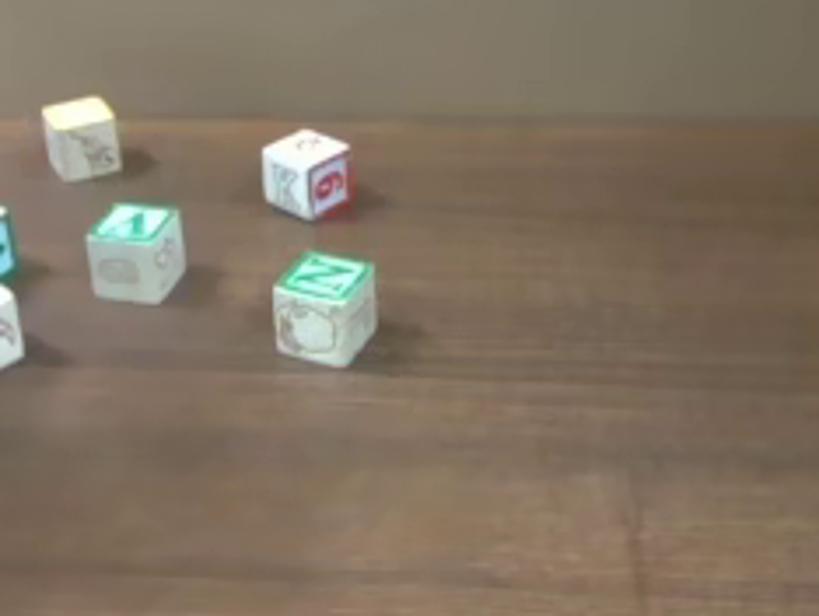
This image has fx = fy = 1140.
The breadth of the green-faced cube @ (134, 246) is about 3.8 cm.
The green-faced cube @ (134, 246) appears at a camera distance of 45.8 cm.
